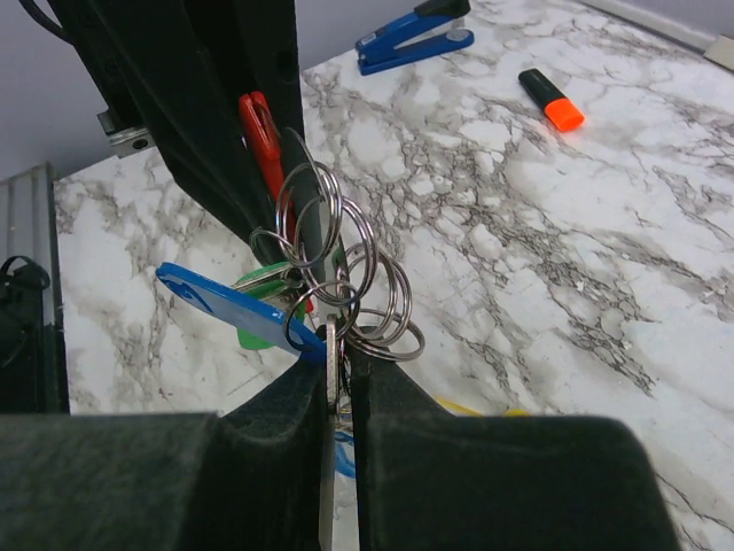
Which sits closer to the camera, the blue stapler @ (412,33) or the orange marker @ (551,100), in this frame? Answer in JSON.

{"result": "orange marker"}

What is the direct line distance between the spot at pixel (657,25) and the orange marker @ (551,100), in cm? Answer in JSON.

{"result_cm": 21}

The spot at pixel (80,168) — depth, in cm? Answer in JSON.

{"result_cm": 61}

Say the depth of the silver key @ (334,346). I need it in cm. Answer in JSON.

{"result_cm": 11}

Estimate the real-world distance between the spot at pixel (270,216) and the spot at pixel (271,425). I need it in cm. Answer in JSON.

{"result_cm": 10}

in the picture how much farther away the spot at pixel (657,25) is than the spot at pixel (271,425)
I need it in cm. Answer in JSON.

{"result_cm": 46}

